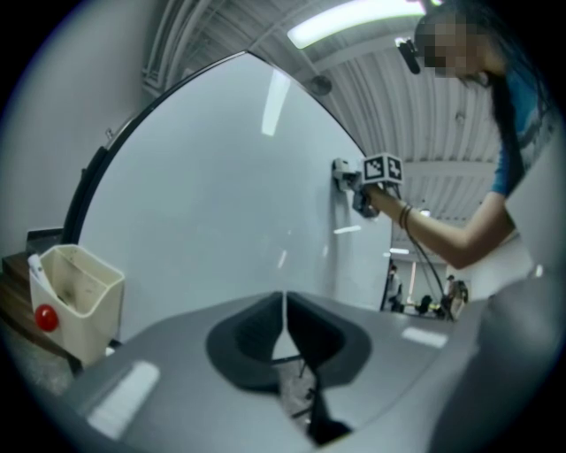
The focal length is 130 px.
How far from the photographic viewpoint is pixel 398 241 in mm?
3864

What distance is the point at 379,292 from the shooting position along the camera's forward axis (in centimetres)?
63.1

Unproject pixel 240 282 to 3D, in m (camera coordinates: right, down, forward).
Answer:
(-0.081, 0.107, 0.233)

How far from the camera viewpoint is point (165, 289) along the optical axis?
0.162m

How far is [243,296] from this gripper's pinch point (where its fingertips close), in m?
0.170

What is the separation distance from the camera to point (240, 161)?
0.813ft

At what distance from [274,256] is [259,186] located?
0.491 feet

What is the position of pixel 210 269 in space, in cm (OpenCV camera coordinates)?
(-12.6, 7.5, 20.7)

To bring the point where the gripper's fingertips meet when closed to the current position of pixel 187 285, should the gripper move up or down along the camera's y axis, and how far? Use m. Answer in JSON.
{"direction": "down", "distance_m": 0.046}

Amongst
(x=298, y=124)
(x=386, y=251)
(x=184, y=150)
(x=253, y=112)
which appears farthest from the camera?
(x=386, y=251)

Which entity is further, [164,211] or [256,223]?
[256,223]

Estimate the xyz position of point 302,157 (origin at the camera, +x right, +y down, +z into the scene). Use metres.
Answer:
(0.049, -0.190, 0.341)

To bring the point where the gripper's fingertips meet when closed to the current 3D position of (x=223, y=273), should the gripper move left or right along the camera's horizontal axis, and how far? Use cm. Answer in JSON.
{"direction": "left", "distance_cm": 11.6}

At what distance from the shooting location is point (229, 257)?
0.741 ft

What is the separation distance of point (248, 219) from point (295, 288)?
0.194 metres

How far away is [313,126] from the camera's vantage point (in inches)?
15.27

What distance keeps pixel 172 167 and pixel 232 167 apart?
11.0 centimetres

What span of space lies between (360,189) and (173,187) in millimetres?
411

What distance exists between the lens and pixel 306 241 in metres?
0.325

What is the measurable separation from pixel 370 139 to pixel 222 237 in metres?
2.190

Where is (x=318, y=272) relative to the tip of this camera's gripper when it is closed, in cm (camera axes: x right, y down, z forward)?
(8.5, 7.1, 23.3)

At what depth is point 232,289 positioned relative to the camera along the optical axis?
223 mm

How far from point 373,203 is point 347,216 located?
126 mm

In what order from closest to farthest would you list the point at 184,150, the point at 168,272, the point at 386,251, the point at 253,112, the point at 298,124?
the point at 168,272 → the point at 184,150 → the point at 253,112 → the point at 298,124 → the point at 386,251

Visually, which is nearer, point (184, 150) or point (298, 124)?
point (184, 150)

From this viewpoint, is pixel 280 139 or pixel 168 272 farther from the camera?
pixel 280 139

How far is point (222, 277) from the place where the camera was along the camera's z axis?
21.6 cm
